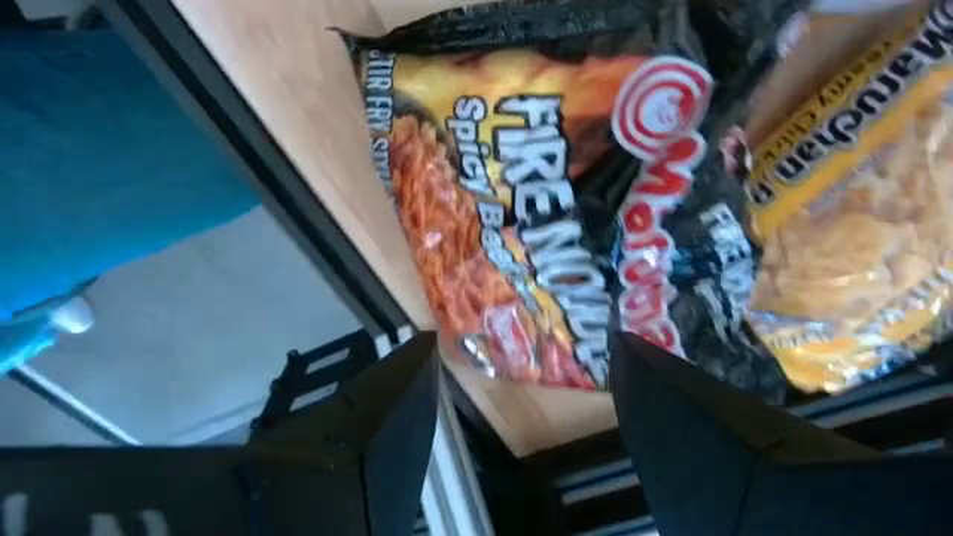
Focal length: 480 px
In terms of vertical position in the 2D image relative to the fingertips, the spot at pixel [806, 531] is further down.
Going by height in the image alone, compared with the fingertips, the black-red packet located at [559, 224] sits higher.
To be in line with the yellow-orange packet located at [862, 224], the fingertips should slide 9.9 cm to the right.
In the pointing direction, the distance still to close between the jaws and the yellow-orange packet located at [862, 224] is 4.1 cm.
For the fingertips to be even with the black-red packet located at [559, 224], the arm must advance 3.3 cm.
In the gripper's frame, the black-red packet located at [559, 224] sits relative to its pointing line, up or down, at 2.1 cm up.
